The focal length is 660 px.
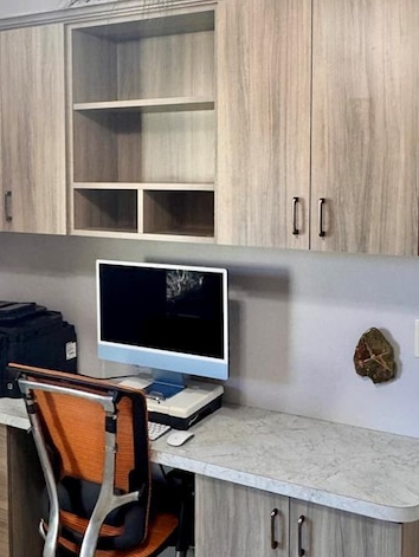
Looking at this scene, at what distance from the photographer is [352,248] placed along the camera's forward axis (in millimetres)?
2021

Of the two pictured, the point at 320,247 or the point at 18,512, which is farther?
the point at 18,512

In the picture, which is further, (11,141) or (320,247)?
(11,141)

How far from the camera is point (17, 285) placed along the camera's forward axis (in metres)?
3.09

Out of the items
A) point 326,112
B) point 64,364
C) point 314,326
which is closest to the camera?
point 326,112

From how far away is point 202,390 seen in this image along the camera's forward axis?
2.53m

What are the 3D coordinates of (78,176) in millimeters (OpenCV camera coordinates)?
(-510, -397, 2535)

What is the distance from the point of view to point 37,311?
2848 mm

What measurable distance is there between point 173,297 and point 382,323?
2.44 ft

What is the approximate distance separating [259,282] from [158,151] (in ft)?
2.18

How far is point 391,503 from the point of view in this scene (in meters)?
1.87

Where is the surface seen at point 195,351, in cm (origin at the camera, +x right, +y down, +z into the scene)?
(-5, 26, 244)

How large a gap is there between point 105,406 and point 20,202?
3.38ft

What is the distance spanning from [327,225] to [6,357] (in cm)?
138

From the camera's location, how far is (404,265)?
2.28 m

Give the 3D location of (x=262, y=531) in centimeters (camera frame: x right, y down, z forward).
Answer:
(15, 75, 208)

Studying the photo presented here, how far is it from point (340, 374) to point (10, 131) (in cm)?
158

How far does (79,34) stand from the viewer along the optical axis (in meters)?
2.45

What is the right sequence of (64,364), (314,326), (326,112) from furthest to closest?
(64,364), (314,326), (326,112)

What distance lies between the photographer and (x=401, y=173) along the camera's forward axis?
1930 mm

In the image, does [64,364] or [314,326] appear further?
[64,364]

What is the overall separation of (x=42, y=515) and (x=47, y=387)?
35.0 inches

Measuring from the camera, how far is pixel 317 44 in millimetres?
1990
